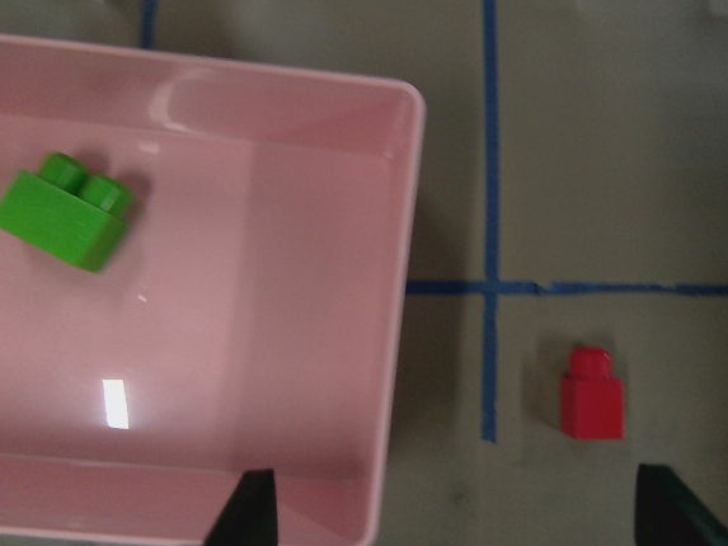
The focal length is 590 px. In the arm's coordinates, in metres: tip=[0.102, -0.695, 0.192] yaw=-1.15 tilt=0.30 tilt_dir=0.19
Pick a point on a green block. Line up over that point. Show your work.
Green block: at (64, 210)
Spot straight below the gripper: (409, 431)
Gap right in the picture ≈ -0.196 m
Gap up in the picture ≈ 0.126 m
Picture right, in the arm's axes = (cos(yaw), sin(yaw)) = (cos(-1.15), sin(-1.15)) = (0.408, -0.913)
Picture up, in the arm's axes = (-sin(yaw), cos(yaw)) = (0.913, 0.408)
Move = gap right × picture right + gap up × picture up = -0.196 × (0.408, -0.913) + 0.126 × (0.913, 0.408) = (0.035, 0.230) m
New position = tip + move = (0.102, -0.695) + (0.035, 0.230) = (0.137, -0.465) m
Length of the move = √(0.035² + 0.230²) = 0.233 m
Lined up before the move (within 0.02 m)? 0.233 ≥ 0.02, so no
